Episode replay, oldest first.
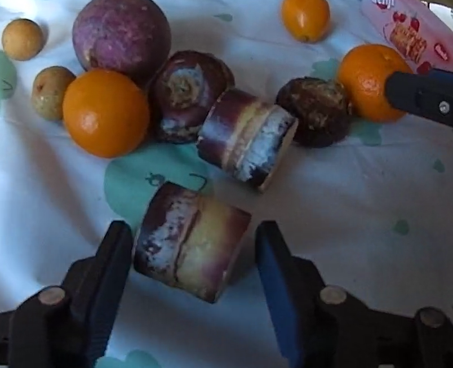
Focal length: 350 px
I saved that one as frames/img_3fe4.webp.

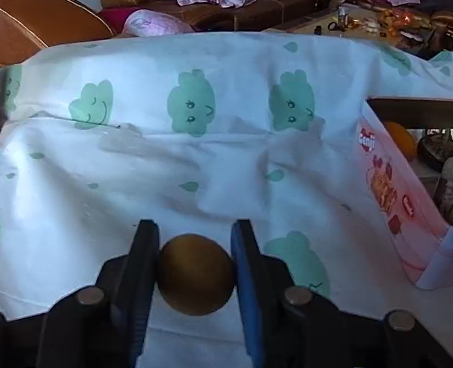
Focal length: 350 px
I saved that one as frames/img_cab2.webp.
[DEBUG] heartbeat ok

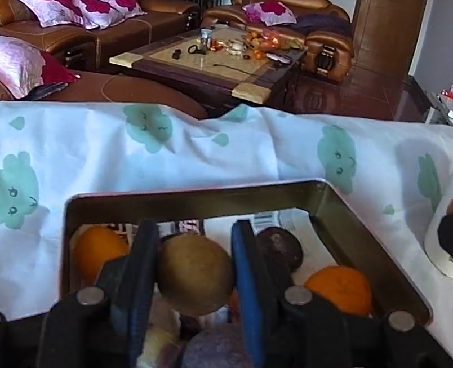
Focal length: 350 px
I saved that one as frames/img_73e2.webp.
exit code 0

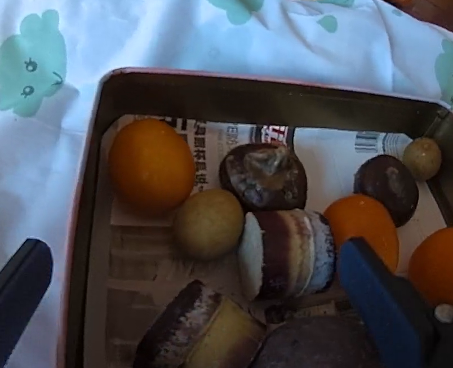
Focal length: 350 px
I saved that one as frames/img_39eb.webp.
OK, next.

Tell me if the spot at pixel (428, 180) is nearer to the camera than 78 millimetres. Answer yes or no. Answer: No.
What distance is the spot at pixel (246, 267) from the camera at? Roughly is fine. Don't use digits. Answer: One hundred twenty-eight millimetres.
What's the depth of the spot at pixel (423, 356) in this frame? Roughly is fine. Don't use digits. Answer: Sixty millimetres.
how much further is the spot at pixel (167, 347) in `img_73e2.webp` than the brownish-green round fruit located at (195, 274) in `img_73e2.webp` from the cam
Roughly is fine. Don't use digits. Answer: Fifty-one millimetres.
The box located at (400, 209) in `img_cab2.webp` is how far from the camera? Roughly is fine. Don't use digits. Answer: One hundred ninety-three millimetres.
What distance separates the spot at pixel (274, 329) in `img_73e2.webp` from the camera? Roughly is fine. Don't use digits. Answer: Seventy-seven millimetres.
